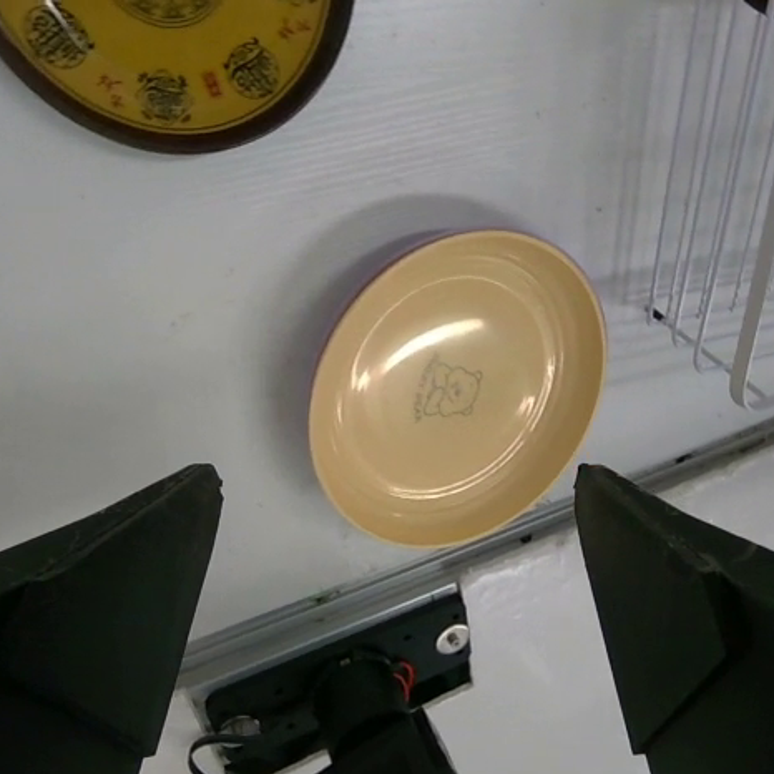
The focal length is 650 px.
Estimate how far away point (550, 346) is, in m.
0.41
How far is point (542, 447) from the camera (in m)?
0.44
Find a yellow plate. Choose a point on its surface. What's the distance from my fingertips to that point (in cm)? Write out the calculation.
Where the fingertips would meet: at (392, 478), depth ≈ 14.9 cm
Yellow plate: at (459, 381), depth ≈ 39.9 cm
Forward = object depth - fingertip depth = 39.9 - 14.9 = 25.0 cm
Right of the fingertips ≈ 3.1 cm
Down from the fingertips ≈ -3.3 cm
Total distance = √(forward² + right² + down²) = √(25.0² + 3.1² + (-3.3)²) = 25.4 cm
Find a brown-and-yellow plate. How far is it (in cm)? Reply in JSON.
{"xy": [165, 75], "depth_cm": 27.4}
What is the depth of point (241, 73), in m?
0.28
